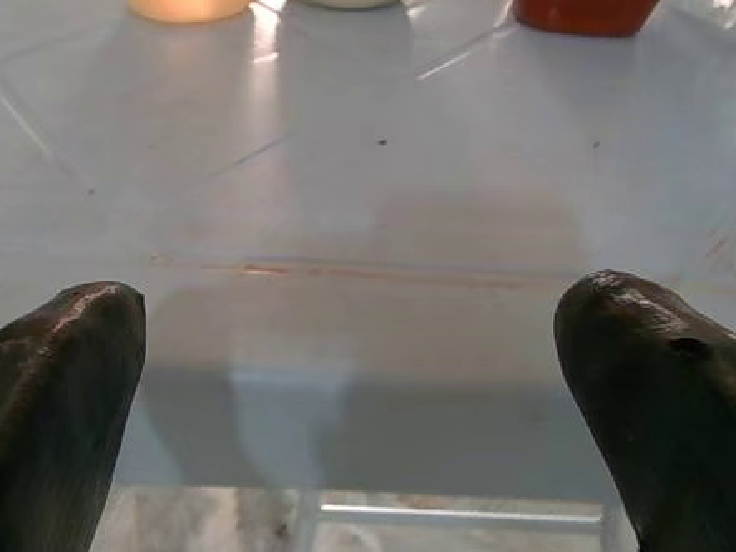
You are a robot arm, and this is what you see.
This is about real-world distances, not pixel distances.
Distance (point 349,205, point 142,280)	6 centimeters
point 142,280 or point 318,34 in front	point 142,280
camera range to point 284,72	24 centimeters
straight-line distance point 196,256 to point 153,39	13 centimeters
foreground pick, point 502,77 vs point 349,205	point 349,205
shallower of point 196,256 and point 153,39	point 196,256
